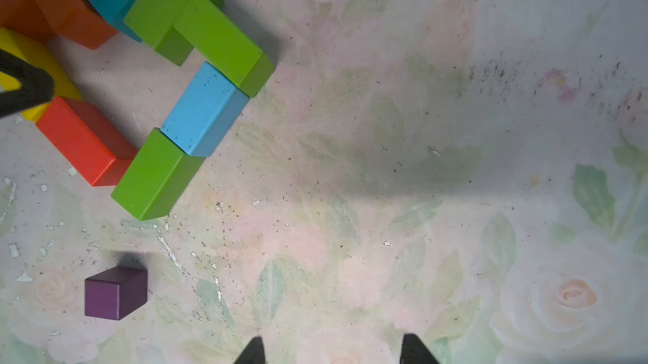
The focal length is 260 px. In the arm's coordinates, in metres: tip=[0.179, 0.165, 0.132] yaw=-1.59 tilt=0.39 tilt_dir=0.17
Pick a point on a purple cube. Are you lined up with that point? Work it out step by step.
Purple cube: pixel (116, 292)
Going straight down, the gripper lands at: (339, 246)
Gap right in the picture ≈ -0.172 m
Gap up in the picture ≈ -0.029 m
Picture right, in the arm's axes = (cos(yaw), sin(yaw)) = (cos(-1.59), sin(-1.59)) = (-0.019, -1.000)
Picture up, in the arm's axes = (-sin(yaw), cos(yaw)) = (1.000, -0.019)
Move = gap right × picture right + gap up × picture up = -0.172 × (-0.019, -1.000) + (-0.029) × (1.000, -0.019) = (-0.026, 0.173) m
Goal = tip + move = (0.179, 0.165) + (-0.026, 0.173) = (0.153, 0.338) m
Distance to move = √((-0.026)² + 0.173²) = 0.175 m
Lined up (within 0.02 m)? 0.175 ≥ 0.02, so no
